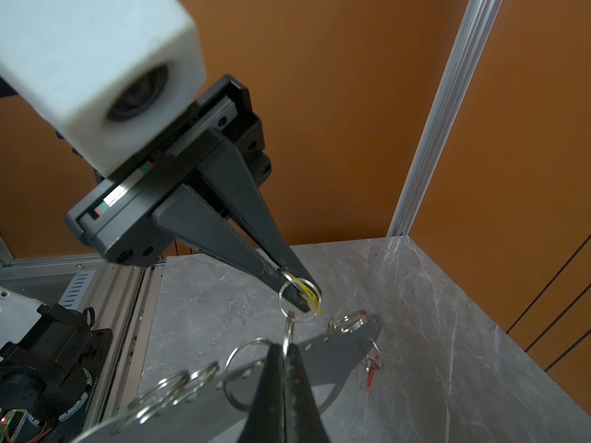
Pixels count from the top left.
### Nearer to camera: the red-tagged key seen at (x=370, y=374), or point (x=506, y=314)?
the red-tagged key seen at (x=370, y=374)

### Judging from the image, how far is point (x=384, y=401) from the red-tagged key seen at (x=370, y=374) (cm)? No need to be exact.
approx. 4cm

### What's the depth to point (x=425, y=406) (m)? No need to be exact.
approx. 0.41m

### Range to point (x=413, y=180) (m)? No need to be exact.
approx. 0.72m

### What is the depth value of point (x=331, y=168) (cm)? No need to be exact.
approx. 64cm

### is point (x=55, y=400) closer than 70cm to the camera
yes

